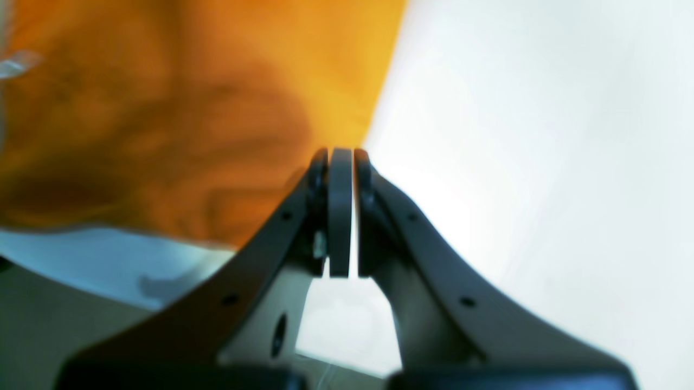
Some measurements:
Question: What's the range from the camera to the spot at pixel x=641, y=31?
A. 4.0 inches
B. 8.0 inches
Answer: B. 8.0 inches

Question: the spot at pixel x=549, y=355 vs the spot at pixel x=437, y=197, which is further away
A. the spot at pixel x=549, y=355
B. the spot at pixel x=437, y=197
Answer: B. the spot at pixel x=437, y=197

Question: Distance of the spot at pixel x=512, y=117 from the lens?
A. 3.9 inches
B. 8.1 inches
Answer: B. 8.1 inches

